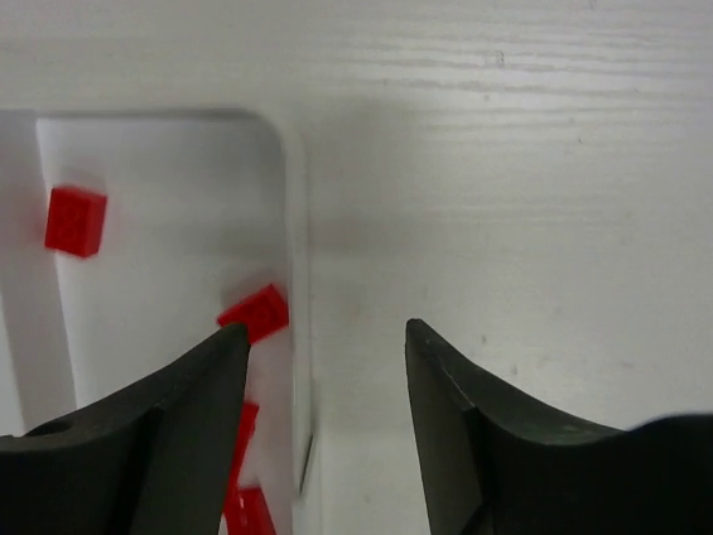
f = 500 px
Operator: Give me the range from the camera to point [357, 61]. Answer in centimetres.
Robot: 17.0 cm
Operator: For this image, determine the depth of point [442, 323]. Answer in centimetres.
Robot: 19.5 cm
Operator: How far off is point [653, 213] from whoever took this picture? Answer in centimetres.
Robot: 18.1 cm
Operator: Point [617, 5] or point [626, 292], farther from camera?
Robot: point [626, 292]
